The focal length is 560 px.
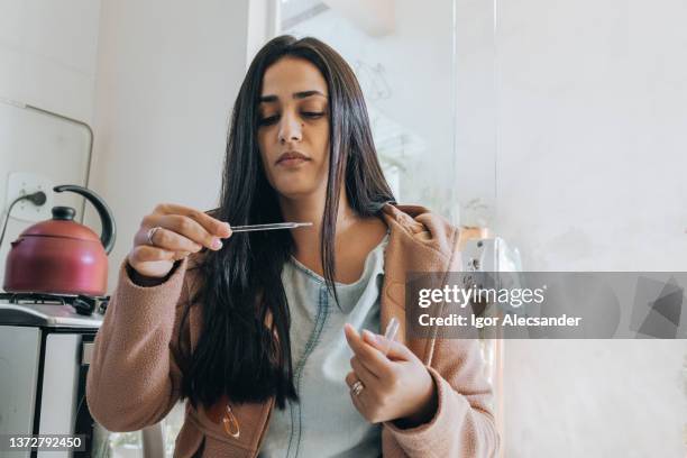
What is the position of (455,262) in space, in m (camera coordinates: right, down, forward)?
(0.15, 0.05, 0.76)

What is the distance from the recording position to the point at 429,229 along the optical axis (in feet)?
2.58

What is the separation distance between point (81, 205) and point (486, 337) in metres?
1.19

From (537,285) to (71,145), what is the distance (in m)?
1.36

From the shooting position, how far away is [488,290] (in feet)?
4.18

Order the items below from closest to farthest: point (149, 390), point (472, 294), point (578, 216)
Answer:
1. point (149, 390)
2. point (472, 294)
3. point (578, 216)

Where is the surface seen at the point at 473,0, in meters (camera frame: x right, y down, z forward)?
(0.36, -0.64, 1.56)

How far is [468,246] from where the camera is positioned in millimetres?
1333

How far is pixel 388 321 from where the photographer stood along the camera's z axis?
0.72 m

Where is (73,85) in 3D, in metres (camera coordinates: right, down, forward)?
(-0.79, -0.42, 1.62)

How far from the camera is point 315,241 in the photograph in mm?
803

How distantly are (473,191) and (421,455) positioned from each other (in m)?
1.08

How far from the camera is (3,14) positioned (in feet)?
4.73

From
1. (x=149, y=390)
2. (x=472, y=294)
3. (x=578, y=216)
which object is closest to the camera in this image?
(x=149, y=390)

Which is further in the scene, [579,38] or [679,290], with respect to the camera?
[579,38]

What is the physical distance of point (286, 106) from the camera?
2.45 feet

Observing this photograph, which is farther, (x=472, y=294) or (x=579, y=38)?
(x=579, y=38)

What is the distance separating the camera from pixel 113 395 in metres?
0.66

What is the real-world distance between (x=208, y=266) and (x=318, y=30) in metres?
0.94

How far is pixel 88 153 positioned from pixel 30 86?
229mm

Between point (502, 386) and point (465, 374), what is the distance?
783 mm

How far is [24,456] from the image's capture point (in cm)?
88

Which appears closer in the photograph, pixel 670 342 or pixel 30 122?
pixel 670 342
